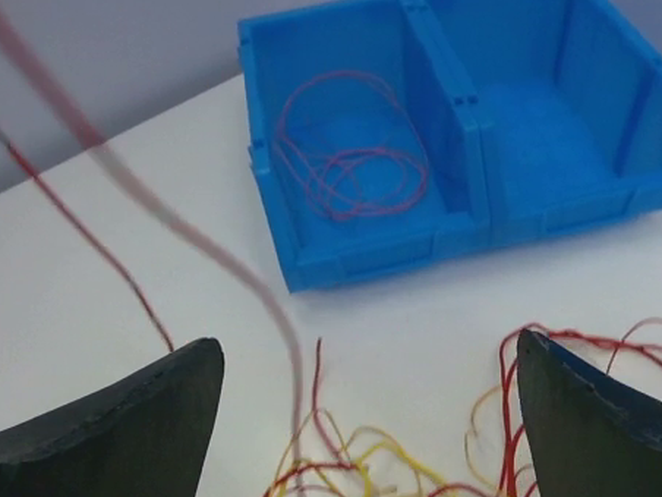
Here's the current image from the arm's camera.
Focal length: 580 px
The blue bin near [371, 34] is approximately 14.9 cm in width.
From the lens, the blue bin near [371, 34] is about 51.8 cm away.
